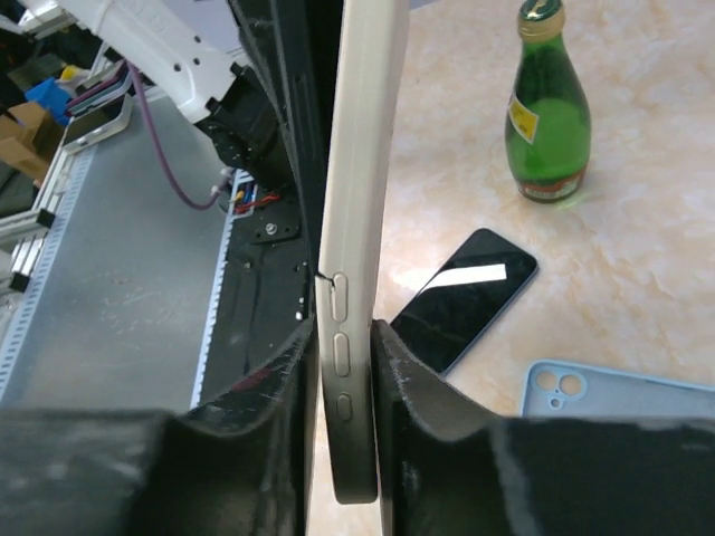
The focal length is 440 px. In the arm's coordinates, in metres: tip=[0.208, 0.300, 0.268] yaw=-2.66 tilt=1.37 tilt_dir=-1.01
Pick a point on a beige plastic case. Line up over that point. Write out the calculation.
Beige plastic case: pixel (373, 39)
Spot straight below the gripper: (462, 430)
Offset right in the image ~ 0.036 m, after correcting for the viewing angle (in raw pixels, the point is left of the landing spot)
Offset up in the image ~ 0.036 m
Image right, in the arm's axes = (cos(yaw), sin(yaw)) = (cos(-2.66), sin(-2.66)) = (-0.886, -0.463)
Image up, in the arm's axes = (-sin(yaw), cos(yaw)) = (0.463, -0.886)
Move = offset right * image right + offset up * image up = 0.036 * (-0.886, -0.463) + 0.036 * (0.463, -0.886) = (-0.015, -0.049) m
Target = tip + move = (0.208, 0.300) + (-0.015, -0.049) = (0.193, 0.251) m
Distance to move = sqrt((-0.015)**2 + (-0.049)**2) = 0.051 m
Lined up before the move (within 0.02 m)? 0.051 >= 0.02, so no
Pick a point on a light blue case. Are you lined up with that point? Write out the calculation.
Light blue case: pixel (611, 393)
Spot straight below the gripper: (462, 430)
Offset right in the image ~ 0.115 m
Offset up in the image ~ 0.020 m
Image right, in the arm's axes = (cos(yaw), sin(yaw)) = (cos(-2.66), sin(-2.66)) = (-0.886, -0.463)
Image up, in the arm's axes = (-sin(yaw), cos(yaw)) = (0.463, -0.886)
Move = offset right * image right + offset up * image up = 0.115 * (-0.886, -0.463) + 0.020 * (0.463, -0.886) = (-0.093, -0.071) m
Target = tip + move = (0.208, 0.300) + (-0.093, -0.071) = (0.115, 0.229) m
Distance to move = sqrt((-0.093)**2 + (-0.071)**2) = 0.117 m
Lined up (within 0.02 m)? 0.117 >= 0.02, so no
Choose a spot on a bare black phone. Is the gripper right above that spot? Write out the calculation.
Bare black phone: pixel (475, 285)
Spot straight below the gripper: (462, 430)
Offset right in the image ~ 0.027 m
Offset up in the image ~ 0.125 m
Image right, in the arm's axes = (cos(yaw), sin(yaw)) = (cos(-2.66), sin(-2.66)) = (-0.886, -0.463)
Image up, in the arm's axes = (-sin(yaw), cos(yaw)) = (0.463, -0.886)
Move = offset right * image right + offset up * image up = 0.027 * (-0.886, -0.463) + 0.125 * (0.463, -0.886) = (0.034, -0.123) m
Target = tip + move = (0.208, 0.300) + (0.034, -0.123) = (0.242, 0.177) m
Distance to move = sqrt(0.034**2 + (-0.123)**2) = 0.128 m
Lined up (within 0.02 m)? 0.128 >= 0.02, so no
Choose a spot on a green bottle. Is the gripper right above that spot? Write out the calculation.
Green bottle: pixel (547, 134)
Spot straight below the gripper: (462, 430)
Offset right in the image ~ 0.103 m
Offset up in the image ~ 0.198 m
Image right, in the arm's axes = (cos(yaw), sin(yaw)) = (cos(-2.66), sin(-2.66)) = (-0.886, -0.463)
Image up, in the arm's axes = (-sin(yaw), cos(yaw)) = (0.463, -0.886)
Move = offset right * image right + offset up * image up = 0.103 * (-0.886, -0.463) + 0.198 * (0.463, -0.886) = (0.000, -0.223) m
Target = tip + move = (0.208, 0.300) + (0.000, -0.223) = (0.208, 0.077) m
Distance to move = sqrt(0.000**2 + (-0.223)**2) = 0.223 m
Lined up (within 0.02 m)? 0.223 >= 0.02, so no
